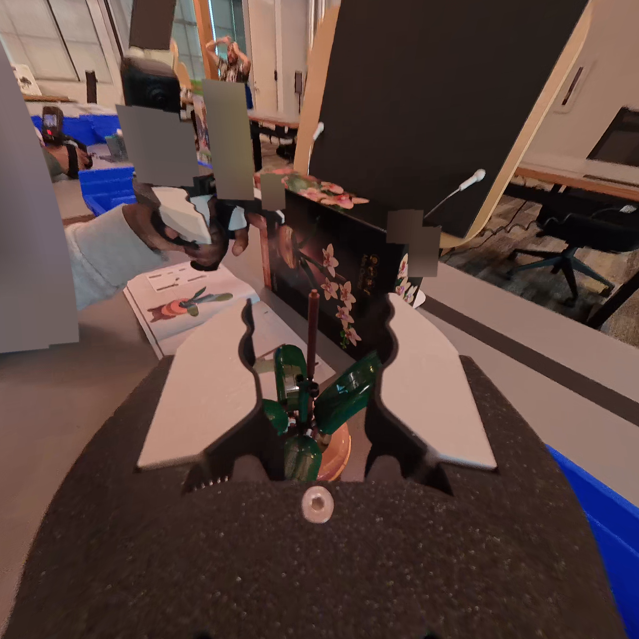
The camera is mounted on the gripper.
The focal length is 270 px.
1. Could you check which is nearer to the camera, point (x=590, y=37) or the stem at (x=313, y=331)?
the stem at (x=313, y=331)
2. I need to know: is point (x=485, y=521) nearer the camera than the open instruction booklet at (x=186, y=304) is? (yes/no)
yes
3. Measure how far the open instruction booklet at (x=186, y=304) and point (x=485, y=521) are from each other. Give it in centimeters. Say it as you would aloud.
forty-six centimetres
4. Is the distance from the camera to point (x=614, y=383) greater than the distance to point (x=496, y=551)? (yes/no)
yes
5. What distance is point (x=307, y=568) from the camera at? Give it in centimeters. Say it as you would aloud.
four centimetres
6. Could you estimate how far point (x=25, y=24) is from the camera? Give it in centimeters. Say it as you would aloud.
four hundred twenty-seven centimetres
